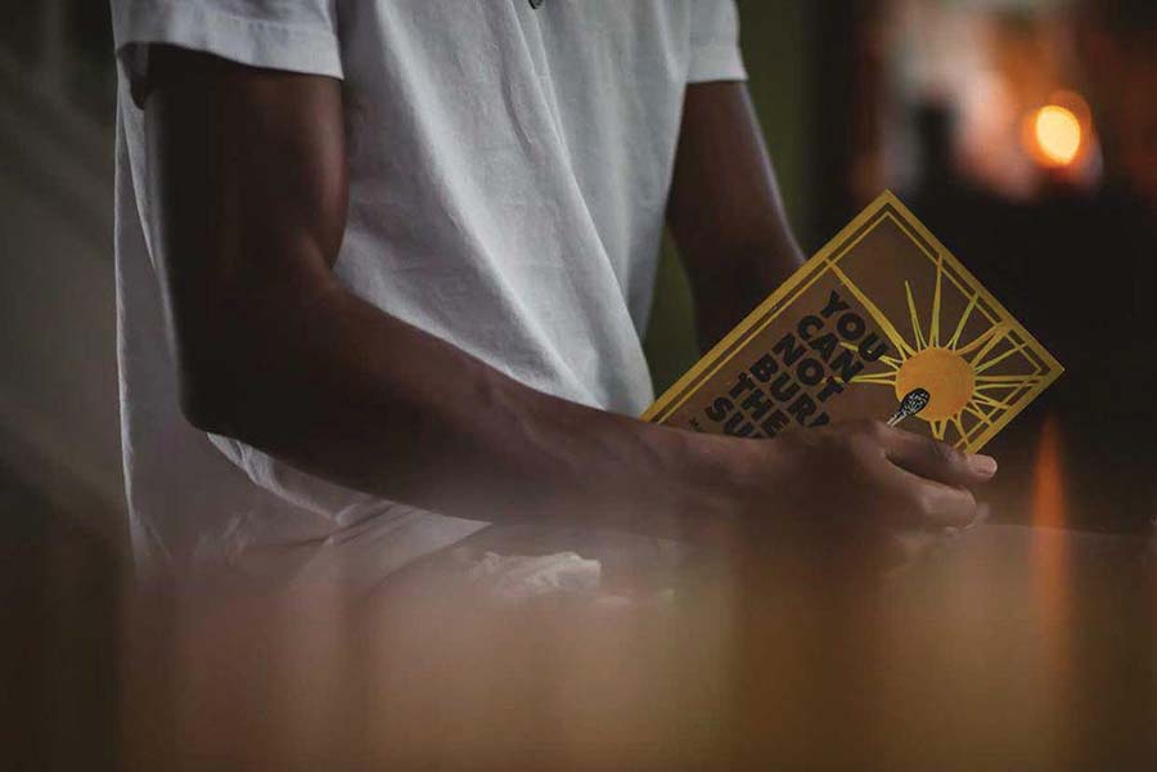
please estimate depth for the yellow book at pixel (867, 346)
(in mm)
911mm
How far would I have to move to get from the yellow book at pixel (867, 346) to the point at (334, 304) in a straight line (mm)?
276mm
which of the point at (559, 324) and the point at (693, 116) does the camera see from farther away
the point at (693, 116)
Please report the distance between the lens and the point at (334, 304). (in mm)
839mm
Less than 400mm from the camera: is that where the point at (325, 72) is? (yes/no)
no
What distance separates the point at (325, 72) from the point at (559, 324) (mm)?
221mm
